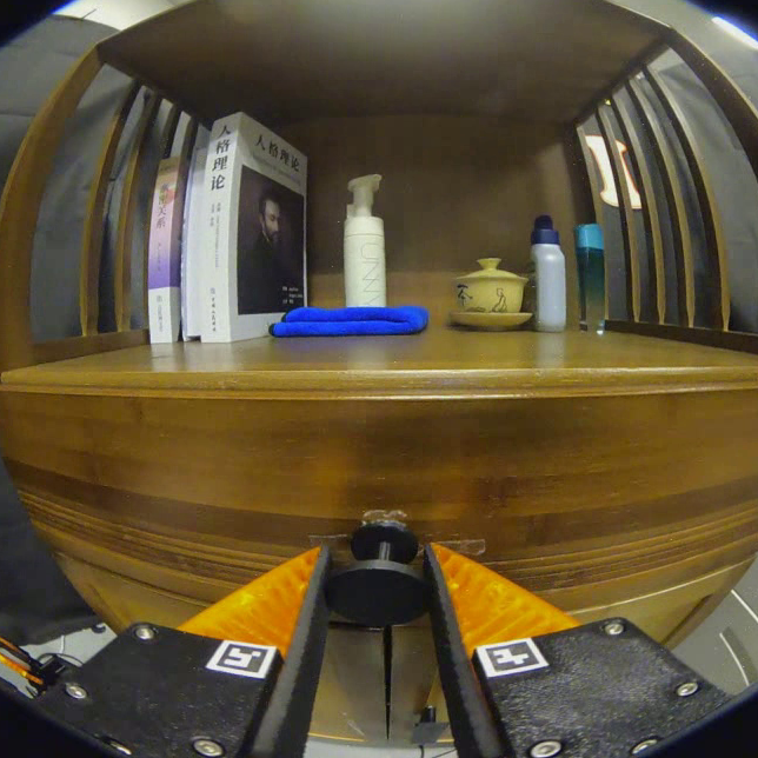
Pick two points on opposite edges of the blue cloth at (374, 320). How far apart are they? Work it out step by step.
Physical span ≈ 13.8 cm
Opposite edges: (278, 322), (427, 319)
Span in the image = sqrt((427 - 278)^2 + (322 - 319)^2) = 149 px
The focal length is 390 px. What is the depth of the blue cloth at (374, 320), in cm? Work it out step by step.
Depth = focal length * physical span / span in the image = 390 * 13.8 / 149 = 36.1 cm
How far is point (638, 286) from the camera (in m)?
0.346
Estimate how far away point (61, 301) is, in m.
0.627
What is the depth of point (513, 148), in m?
0.418
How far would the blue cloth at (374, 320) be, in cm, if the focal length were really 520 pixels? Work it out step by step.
Depth = focal length * physical span / span in the image = 520 * 13.8 / 149 = 48.2 cm
